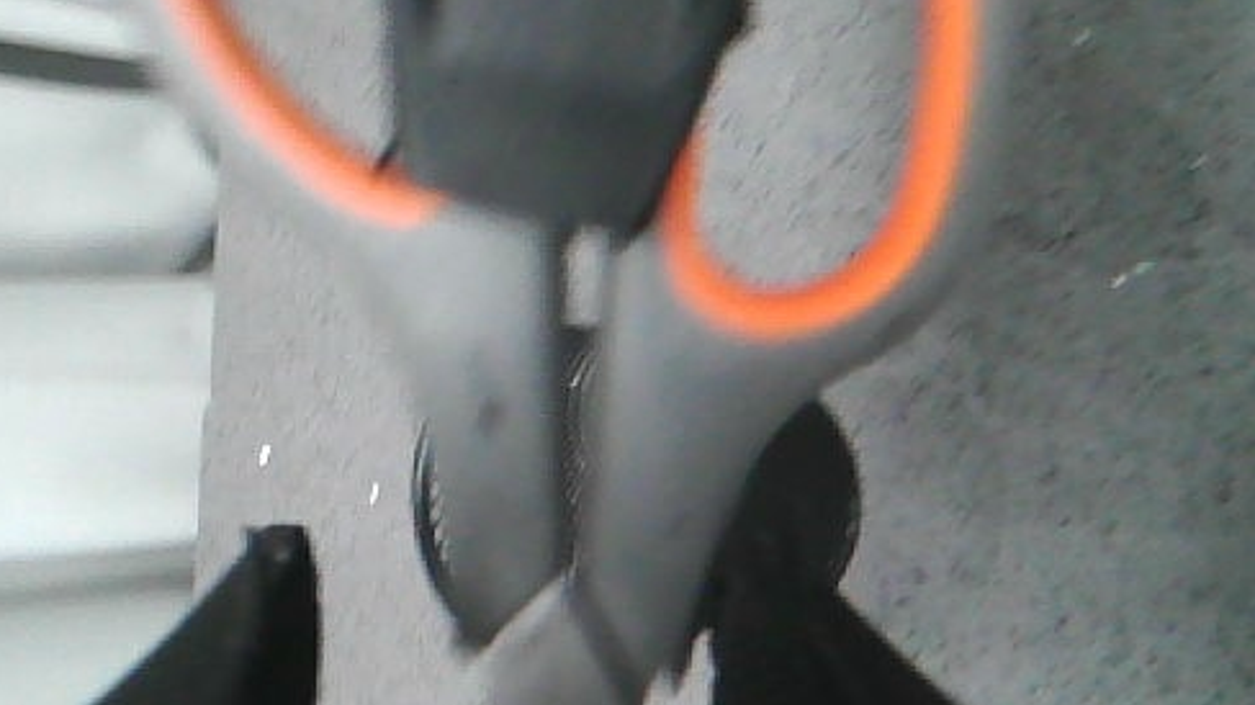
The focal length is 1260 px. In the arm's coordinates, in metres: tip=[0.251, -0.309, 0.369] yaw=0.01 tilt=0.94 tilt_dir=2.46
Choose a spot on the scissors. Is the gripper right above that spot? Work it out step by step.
Scissors: pixel (546, 394)
Where the gripper would land: (517, 623)
Offset right in the picture ≈ 0.012 m
Offset up in the picture ≈ 0.020 m
Picture right, in the arm's axes = (cos(yaw), sin(yaw)) = (cos(0.01), sin(0.01)) = (1.000, 0.010)
Picture up, in the arm's axes = (-sin(yaw), cos(yaw)) = (-0.010, 1.000)
Move = offset right * picture right + offset up * picture up = 0.012 * (1.000, 0.010) + 0.020 * (-0.010, 1.000) = (0.012, 0.020) m
New position = tip + move = (0.251, -0.309) + (0.012, 0.020) = (0.263, -0.289) m
Length of the move = sqrt(0.012^2 + 0.020^2) = 0.023 m
Lined up (within 0.02 m)? 0.023 >= 0.02, so no
